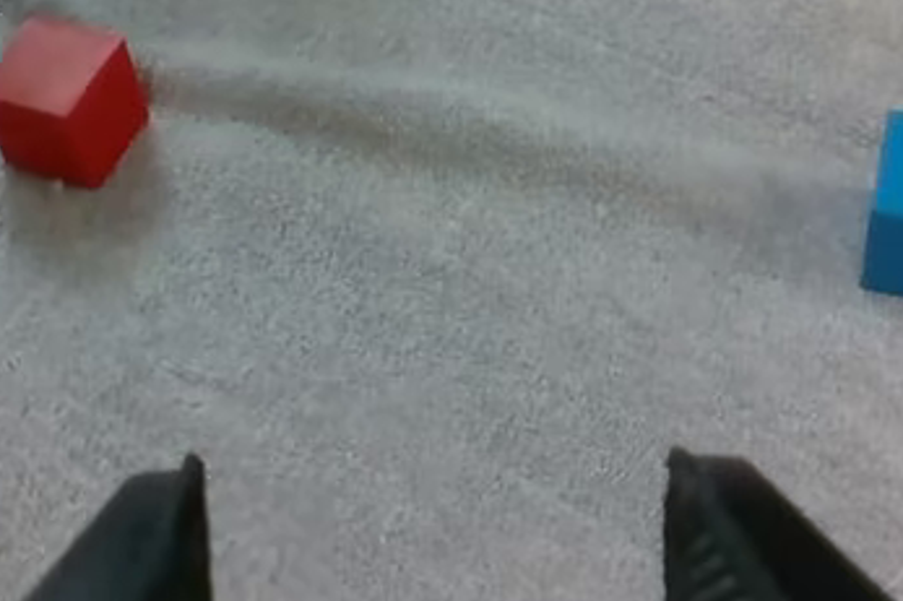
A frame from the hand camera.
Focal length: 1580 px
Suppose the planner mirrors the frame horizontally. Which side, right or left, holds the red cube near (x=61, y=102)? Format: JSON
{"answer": "right"}

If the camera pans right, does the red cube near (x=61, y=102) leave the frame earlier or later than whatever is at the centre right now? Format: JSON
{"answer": "earlier"}

